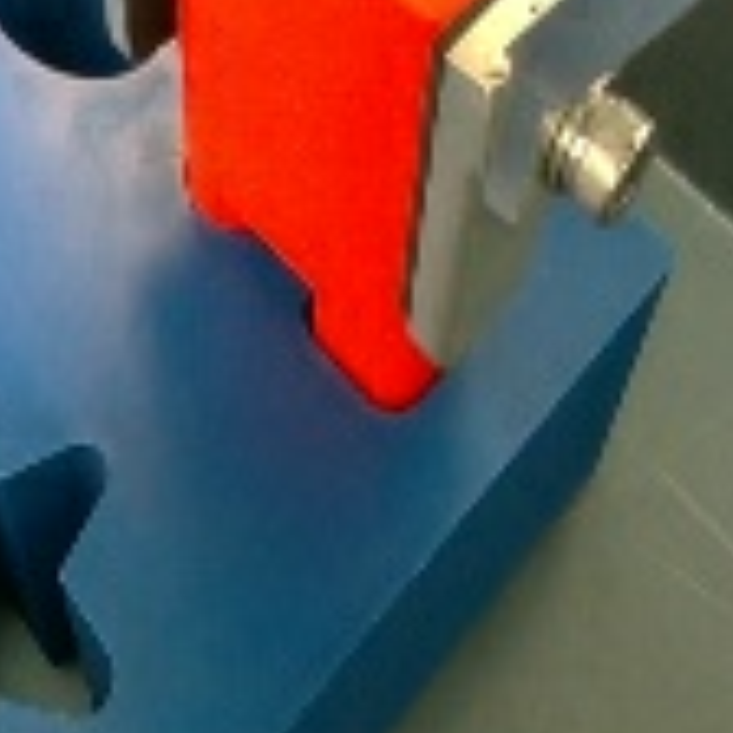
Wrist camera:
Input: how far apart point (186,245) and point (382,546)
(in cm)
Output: around 5.3 centimetres
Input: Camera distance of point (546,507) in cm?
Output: around 19.8 centimetres
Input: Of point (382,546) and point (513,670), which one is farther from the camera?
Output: point (513,670)
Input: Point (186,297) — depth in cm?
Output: around 16.7 centimetres
